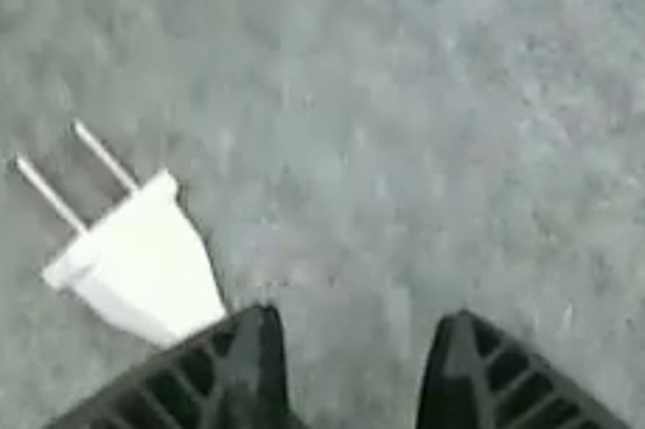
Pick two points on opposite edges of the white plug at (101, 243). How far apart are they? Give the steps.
Actual span ≈ 2.3 cm
Edges: (42, 270), (181, 209)
Span in pixels = √((181 − 42)² + (270 − 209)²) = 152 px
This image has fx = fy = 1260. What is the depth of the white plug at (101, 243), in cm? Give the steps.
Depth = focal length × actual span ÷ span in pixels = 1260 × 2.3 ÷ 152 = 19.1 cm
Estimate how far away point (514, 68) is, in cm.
25.8
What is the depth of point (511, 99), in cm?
25.5
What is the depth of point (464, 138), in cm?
24.6
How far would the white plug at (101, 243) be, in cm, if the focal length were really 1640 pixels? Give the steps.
Depth = focal length × actual span ÷ span in pixels = 1640 × 2.3 ÷ 152 = 24.8 cm
